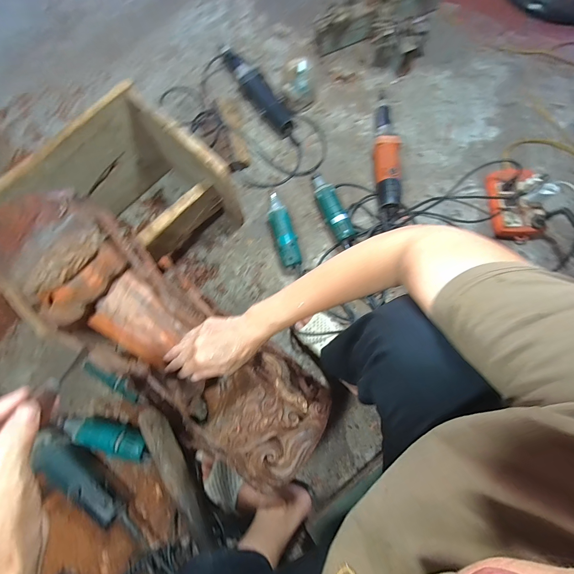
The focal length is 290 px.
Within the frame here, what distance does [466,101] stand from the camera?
0.843 metres

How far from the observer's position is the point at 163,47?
0.948m

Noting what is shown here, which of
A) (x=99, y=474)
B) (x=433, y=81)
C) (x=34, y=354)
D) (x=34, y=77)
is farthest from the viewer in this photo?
(x=34, y=77)

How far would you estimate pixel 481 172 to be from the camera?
0.764m

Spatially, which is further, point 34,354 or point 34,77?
point 34,77

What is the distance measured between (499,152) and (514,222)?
0.203 meters

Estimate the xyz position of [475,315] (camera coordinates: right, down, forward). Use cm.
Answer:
(12.6, 1.9, 19.5)

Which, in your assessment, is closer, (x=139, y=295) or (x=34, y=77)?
(x=139, y=295)

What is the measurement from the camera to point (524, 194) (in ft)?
2.310

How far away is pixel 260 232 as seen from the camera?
0.755 meters

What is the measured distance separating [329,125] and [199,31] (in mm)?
567

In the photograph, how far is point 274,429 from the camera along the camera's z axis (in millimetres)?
457

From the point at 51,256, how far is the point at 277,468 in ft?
1.521

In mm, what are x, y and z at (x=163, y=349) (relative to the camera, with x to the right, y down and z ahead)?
(-197, 100, 469)

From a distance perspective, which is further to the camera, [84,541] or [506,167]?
[506,167]

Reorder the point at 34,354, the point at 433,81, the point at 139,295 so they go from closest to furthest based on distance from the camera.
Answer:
the point at 139,295 → the point at 34,354 → the point at 433,81

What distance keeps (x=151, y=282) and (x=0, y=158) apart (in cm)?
85.1

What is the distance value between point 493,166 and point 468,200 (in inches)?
4.18

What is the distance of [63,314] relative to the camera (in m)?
0.426

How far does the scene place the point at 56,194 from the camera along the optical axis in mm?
451

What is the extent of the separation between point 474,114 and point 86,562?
140.7 centimetres

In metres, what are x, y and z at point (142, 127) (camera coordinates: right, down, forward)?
(-0.325, -0.358, 0.657)

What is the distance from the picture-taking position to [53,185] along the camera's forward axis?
58.5cm
